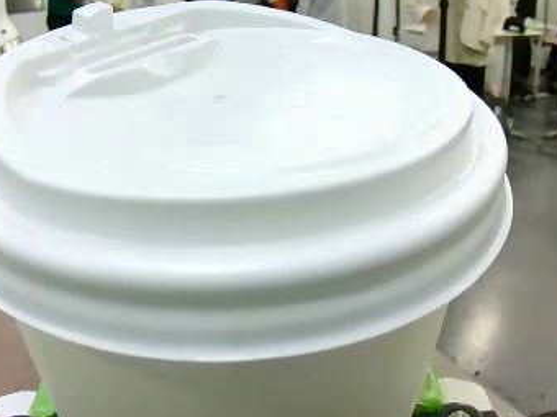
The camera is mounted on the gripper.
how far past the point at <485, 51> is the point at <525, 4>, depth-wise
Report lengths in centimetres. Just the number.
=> 218
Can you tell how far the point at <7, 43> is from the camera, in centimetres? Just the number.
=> 52
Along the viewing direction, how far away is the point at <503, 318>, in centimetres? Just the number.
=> 243
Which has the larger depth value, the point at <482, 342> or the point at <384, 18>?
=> point at <384, 18>
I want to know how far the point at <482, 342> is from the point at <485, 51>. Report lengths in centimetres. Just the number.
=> 166
